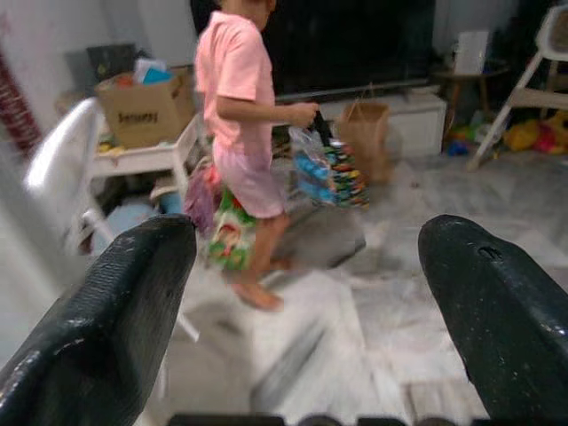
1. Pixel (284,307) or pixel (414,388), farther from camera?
pixel (284,307)
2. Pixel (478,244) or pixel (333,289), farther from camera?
pixel (333,289)
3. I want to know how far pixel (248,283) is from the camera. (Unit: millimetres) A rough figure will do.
1200
